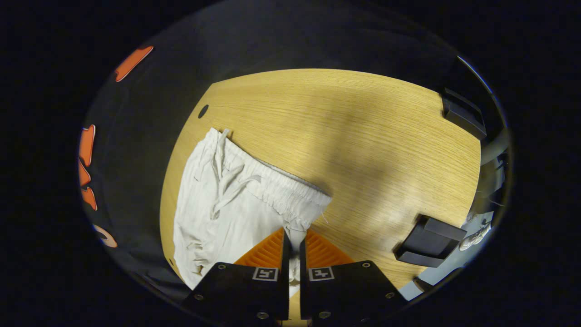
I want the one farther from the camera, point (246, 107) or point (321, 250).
Point (246, 107).
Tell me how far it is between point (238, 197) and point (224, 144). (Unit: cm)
10.2 cm.
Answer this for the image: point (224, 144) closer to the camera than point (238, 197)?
No.
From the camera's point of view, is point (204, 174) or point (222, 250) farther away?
Point (204, 174).
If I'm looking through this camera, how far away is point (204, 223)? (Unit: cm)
20.6 cm.
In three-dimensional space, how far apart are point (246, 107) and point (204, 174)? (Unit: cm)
15.9 cm.
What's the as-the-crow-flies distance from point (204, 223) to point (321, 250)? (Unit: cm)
21.7 cm.
